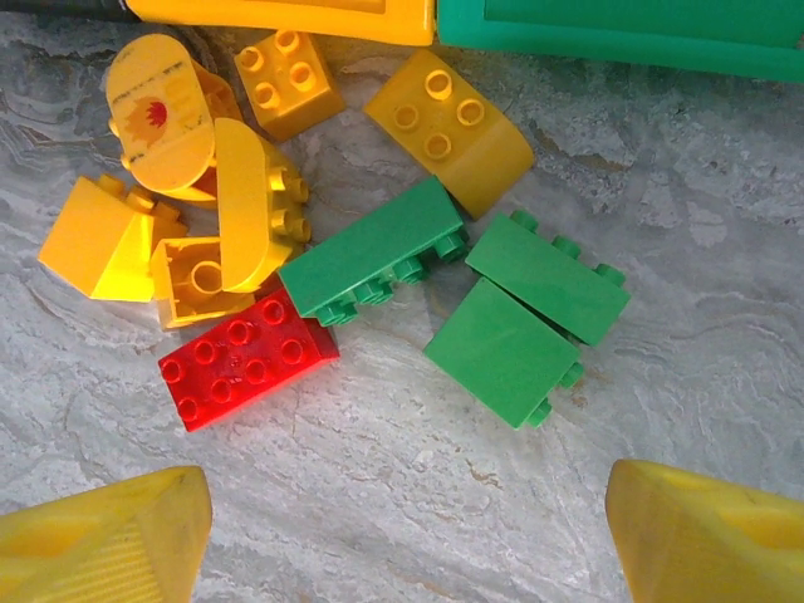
Would the red lego at (266, 346) be in the half of this photo touching the neighbouring image if the neighbour went on the right?
no
Could a small leftward step, from the camera's view, help line the gripper up with the red lego at (266, 346)?
yes
